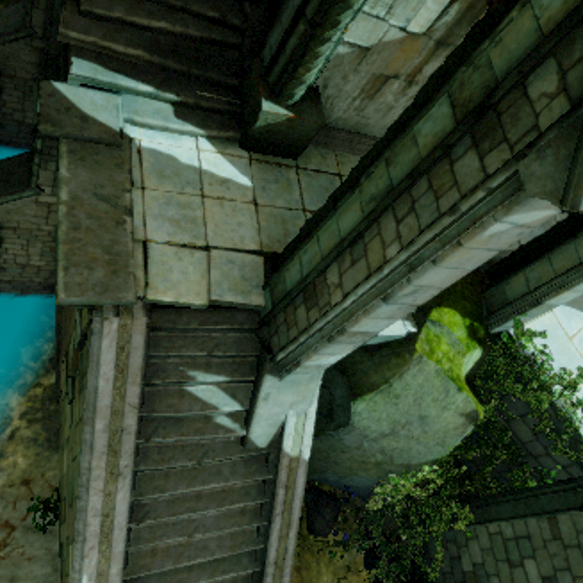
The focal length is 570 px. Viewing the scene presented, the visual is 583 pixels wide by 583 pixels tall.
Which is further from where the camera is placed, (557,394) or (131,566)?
(557,394)

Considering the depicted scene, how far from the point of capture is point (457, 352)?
906cm

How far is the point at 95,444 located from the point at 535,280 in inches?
260

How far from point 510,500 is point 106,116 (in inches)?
330

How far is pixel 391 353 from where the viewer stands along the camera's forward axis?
9036mm

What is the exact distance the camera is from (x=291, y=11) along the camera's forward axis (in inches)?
300

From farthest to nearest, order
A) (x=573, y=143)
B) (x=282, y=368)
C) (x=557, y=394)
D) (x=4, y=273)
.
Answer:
(x=4, y=273), (x=557, y=394), (x=282, y=368), (x=573, y=143)

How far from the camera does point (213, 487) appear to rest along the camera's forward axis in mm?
8537

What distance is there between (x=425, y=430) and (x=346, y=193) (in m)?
5.12

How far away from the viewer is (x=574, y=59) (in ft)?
11.7

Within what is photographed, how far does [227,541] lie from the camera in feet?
28.7

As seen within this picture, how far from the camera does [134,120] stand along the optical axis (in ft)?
26.9

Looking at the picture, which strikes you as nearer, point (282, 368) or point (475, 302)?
point (282, 368)

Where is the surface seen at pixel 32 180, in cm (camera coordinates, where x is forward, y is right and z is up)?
(855, -356, 156)

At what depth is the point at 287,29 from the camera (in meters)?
7.64

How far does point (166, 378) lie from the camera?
7.75m

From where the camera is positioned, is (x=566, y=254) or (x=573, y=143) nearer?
(x=573, y=143)

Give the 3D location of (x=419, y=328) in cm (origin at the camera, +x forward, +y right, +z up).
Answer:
(900, 211, -60)

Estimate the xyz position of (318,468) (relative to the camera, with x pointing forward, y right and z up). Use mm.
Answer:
(10527, 551, -3241)

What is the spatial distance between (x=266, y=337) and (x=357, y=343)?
159cm

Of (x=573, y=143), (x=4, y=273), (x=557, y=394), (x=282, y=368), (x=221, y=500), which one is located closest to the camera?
(x=573, y=143)

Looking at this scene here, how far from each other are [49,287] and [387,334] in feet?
22.4

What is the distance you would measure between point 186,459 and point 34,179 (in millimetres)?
4440
